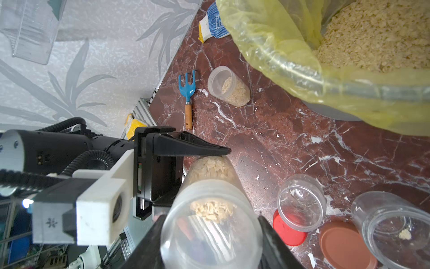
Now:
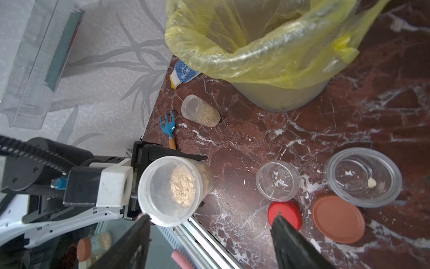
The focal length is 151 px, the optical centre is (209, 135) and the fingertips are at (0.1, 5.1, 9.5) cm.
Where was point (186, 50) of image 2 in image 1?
[250, 34]
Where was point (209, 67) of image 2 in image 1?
[279, 75]
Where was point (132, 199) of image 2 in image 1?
[139, 198]
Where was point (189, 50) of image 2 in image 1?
[255, 36]
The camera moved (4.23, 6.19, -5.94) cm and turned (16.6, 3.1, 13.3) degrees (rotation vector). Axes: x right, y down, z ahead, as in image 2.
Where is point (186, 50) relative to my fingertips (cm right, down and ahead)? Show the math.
In image 1: (250, 34)
Lens distortion: small
Corrected for the turn = (250, 34) rotated by (-16.6, -3.1, -13.3) degrees = (220, 84)
Disparity in x = 220 - 186 = 34 px
Pixels from centre = 220 - 209 = 11 px
Depth = (focal length * move right - pixels from centre * move ahead) / disparity = (151 * 4.23 - 11 * (-5.94)) / 34 = (638.73 - (-65.34)) / 34 = 704.07 / 34 = 20.7 cm
Right of the camera ~ -3.2 cm
Down from the camera ~ -10.9 cm
Offset = (right, down, depth) - fingertips = (-3.2, -10.9, 20.7) - (0.1, 5.1, 9.5) = (-3.3, -16.0, 11.2) cm
Between the fingers? no
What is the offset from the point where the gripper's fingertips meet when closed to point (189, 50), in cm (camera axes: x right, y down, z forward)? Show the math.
In image 1: (255, 36)
Lens distortion: small
Corrected for the turn = (255, 36) rotated by (-16.6, -3.1, -13.3) degrees = (225, 85)
Disparity in x = 225 - 189 = 36 px
Pixels from centre = 225 - 209 = 16 px
Depth = (focal length * move right - pixels from centre * move ahead) / disparity = (151 * 4.23 - 16 * (-5.94)) / 36 = (638.73 - (-95.04)) / 36 = 733.77 / 36 = 20.4 cm
Right of the camera ~ -2.8 cm
Down from the camera ~ -10.7 cm
Offset = (right, down, depth) - fingertips = (-2.8, -10.7, 20.4) - (0.1, 5.1, 9.5) = (-2.9, -15.8, 10.9) cm
Between the fingers? no
